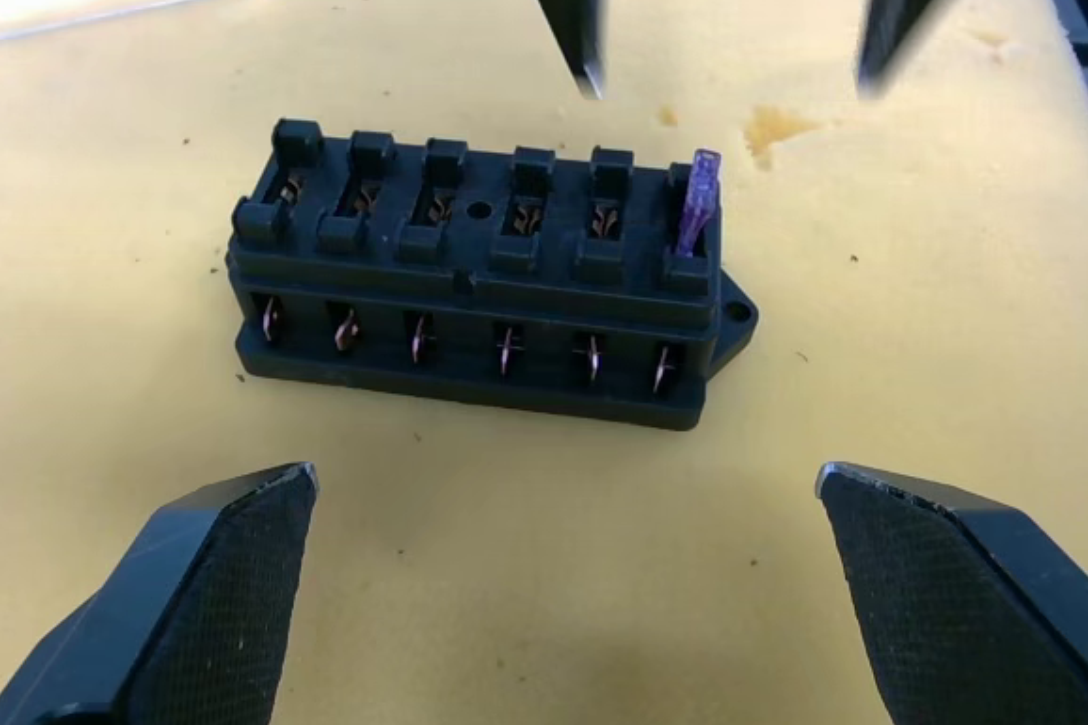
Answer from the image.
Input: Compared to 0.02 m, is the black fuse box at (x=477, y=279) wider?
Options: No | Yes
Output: Yes
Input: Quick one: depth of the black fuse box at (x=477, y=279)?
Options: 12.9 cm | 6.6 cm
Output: 12.9 cm
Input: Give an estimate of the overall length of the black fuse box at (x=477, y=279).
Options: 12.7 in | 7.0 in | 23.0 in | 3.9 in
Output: 3.9 in
